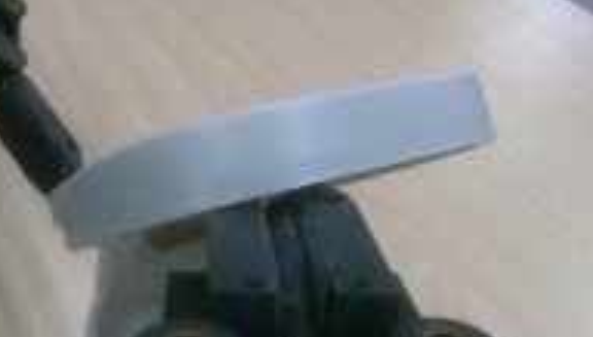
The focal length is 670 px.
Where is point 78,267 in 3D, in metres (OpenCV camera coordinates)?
(-0.093, 0.042, 0.276)

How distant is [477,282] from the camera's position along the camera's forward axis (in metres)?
0.321

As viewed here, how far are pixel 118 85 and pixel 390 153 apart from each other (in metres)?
0.307

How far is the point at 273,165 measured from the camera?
0.311 feet

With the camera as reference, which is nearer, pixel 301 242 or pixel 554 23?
pixel 301 242

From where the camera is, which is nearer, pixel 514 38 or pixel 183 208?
pixel 183 208

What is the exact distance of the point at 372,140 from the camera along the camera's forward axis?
0.099 m

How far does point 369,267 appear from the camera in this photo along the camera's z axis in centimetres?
8.2

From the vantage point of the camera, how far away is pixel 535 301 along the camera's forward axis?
0.320 meters

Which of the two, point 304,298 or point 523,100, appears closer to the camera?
point 304,298

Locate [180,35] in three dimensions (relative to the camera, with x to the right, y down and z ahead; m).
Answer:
(-0.077, -0.087, 0.435)

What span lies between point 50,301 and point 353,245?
0.675 feet

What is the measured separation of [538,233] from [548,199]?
0.108 feet

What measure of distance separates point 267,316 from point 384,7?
479 millimetres

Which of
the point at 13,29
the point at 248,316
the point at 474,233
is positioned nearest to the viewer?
the point at 248,316

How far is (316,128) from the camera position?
96 millimetres

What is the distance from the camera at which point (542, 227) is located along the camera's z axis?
36.4 cm

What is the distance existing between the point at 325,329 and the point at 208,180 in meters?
0.028

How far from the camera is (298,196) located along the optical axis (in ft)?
0.346

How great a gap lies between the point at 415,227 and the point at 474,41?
0.223 meters

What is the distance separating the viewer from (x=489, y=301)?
1.028ft

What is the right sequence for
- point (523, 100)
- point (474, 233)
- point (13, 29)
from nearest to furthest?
point (13, 29) < point (474, 233) < point (523, 100)

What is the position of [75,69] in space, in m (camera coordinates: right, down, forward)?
(-0.130, -0.058, 0.384)
